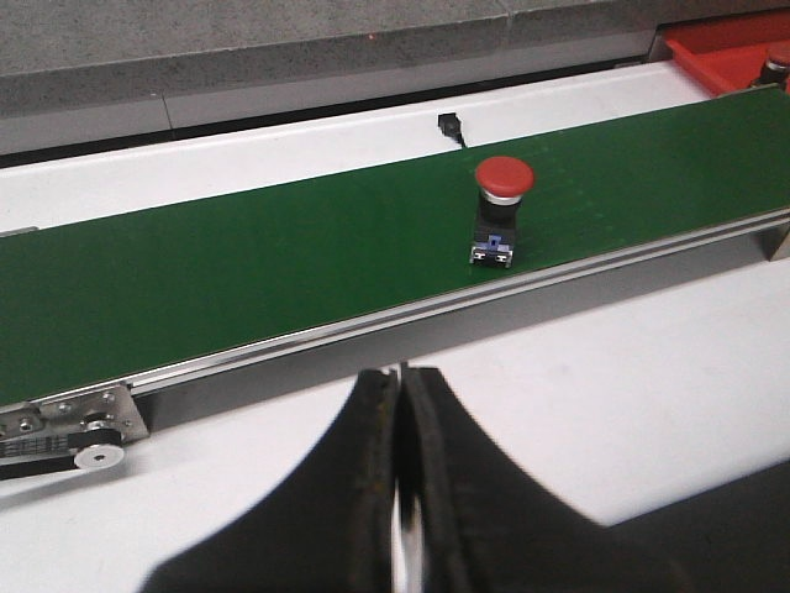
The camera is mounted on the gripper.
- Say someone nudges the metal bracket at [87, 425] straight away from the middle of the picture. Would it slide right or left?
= left
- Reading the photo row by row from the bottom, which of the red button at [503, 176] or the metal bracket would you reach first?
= the metal bracket
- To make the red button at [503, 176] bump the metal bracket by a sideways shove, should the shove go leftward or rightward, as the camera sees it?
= leftward
